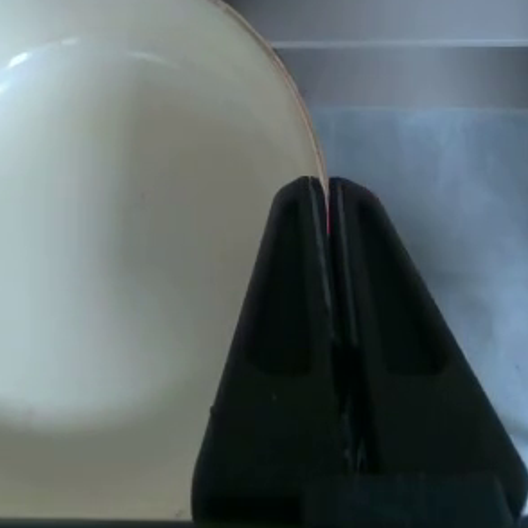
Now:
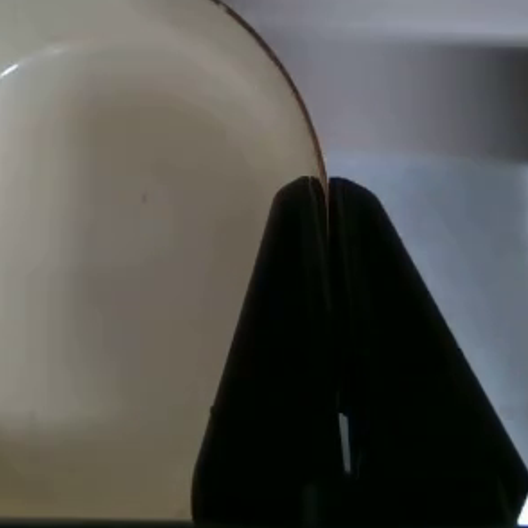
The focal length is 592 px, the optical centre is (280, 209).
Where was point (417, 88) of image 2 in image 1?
[465, 58]
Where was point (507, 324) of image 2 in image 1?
out of view
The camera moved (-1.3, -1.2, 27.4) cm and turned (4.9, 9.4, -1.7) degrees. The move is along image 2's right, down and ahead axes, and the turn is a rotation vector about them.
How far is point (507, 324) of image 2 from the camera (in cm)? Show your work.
Same point in image 1: out of view, so can't triangulate
Depth ~ 65.5 cm
